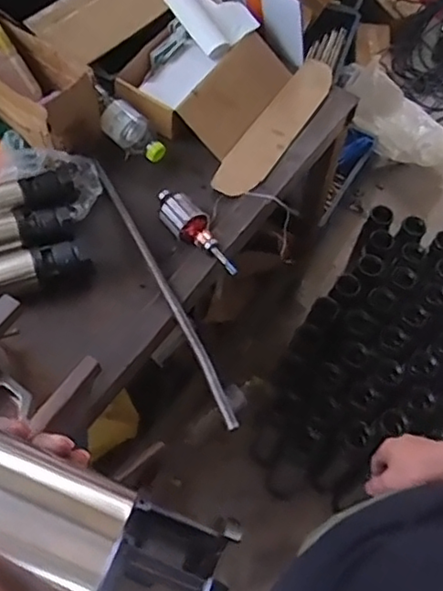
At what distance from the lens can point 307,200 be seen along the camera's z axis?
168.2 cm

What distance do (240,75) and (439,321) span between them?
2.267 ft

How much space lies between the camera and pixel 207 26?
1.043 metres

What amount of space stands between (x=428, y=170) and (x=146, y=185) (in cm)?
130.4

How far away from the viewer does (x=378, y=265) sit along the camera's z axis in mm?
1372

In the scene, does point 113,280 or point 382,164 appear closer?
point 113,280

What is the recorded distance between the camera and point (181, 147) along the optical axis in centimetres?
99.2

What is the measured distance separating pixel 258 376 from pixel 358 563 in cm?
110.6

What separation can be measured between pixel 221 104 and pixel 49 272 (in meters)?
0.422

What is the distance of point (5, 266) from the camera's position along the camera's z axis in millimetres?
818

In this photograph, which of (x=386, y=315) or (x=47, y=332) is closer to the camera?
(x=47, y=332)

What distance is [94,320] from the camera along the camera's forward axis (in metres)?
0.868

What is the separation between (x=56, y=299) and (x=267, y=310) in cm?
80.3

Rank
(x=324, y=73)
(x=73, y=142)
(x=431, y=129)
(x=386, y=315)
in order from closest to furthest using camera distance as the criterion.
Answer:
(x=73, y=142)
(x=324, y=73)
(x=386, y=315)
(x=431, y=129)

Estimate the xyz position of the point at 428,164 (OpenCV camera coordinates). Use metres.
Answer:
(0.659, -0.419, 1.893)

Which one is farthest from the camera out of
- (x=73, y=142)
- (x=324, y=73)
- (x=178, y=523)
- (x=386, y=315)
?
(x=386, y=315)

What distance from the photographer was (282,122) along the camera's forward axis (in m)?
1.072

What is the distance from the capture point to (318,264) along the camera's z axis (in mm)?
1758

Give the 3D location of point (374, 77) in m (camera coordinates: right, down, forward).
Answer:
(0.489, -0.699, 1.873)

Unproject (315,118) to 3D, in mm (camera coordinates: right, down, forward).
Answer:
(164, -311, 1032)

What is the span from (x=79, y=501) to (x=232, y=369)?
1.250 meters

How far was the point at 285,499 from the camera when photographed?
4.886ft

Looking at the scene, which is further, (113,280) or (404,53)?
(404,53)
